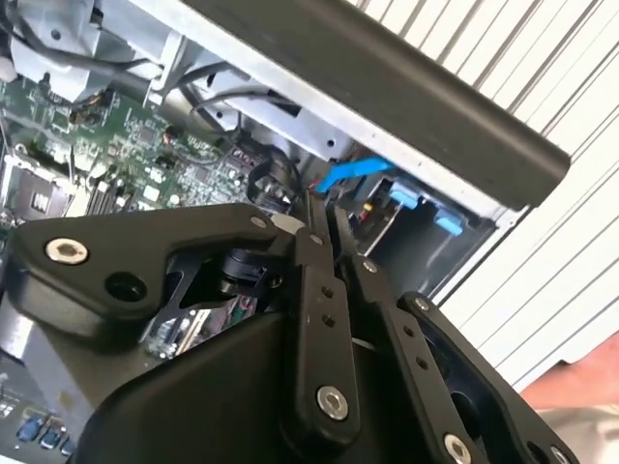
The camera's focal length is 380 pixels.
| sensor-to-spot at (514, 275) distance | 405 mm. |
| viewer distance to the spot at (281, 264) | 116 mm. |
| greater camera distance (the spot at (323, 376), the spot at (444, 309)) | The spot at (444, 309). |
| the spot at (203, 220) or the spot at (480, 24) nearer camera | The spot at (203, 220). |
| depth to the spot at (166, 86) | 203 mm. |
| range the spot at (323, 376) to the spot at (203, 220) | 52 mm. |
| the spot at (480, 24)–the spot at (166, 86) distance | 248 mm. |
